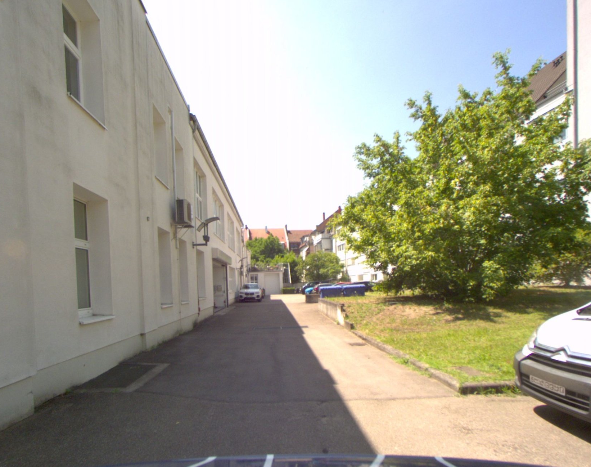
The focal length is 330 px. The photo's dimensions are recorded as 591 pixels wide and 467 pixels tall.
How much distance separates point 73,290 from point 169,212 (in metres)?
5.81

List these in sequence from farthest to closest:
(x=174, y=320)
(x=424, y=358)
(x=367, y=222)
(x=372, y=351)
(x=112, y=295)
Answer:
(x=367, y=222) → (x=174, y=320) → (x=372, y=351) → (x=424, y=358) → (x=112, y=295)

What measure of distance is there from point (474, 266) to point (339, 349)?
21.6ft

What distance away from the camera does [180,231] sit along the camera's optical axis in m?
10.9

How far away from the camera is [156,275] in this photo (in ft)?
28.4

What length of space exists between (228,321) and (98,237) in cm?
989

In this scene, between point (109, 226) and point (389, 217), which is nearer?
point (109, 226)

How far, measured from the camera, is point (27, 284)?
392cm

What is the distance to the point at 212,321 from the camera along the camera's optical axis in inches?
604

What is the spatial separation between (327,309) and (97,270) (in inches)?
419

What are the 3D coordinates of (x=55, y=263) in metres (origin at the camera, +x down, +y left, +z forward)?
(0.43, 3.52, 4.55)

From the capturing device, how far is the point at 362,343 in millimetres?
8962

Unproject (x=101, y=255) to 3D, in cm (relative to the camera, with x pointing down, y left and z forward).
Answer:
(42, 374, 607)

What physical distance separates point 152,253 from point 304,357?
4703 mm

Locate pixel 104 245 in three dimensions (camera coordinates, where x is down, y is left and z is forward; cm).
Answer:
(24, 370, 610)

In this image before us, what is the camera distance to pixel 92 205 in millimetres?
6118

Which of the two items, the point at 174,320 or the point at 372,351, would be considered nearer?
the point at 372,351

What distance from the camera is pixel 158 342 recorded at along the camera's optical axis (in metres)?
8.31

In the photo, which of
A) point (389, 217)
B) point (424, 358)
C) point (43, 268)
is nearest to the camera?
point (43, 268)

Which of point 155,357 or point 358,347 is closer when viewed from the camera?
point 155,357

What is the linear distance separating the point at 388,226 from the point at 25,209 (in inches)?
433

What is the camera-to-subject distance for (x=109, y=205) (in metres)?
6.49

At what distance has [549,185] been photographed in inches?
473
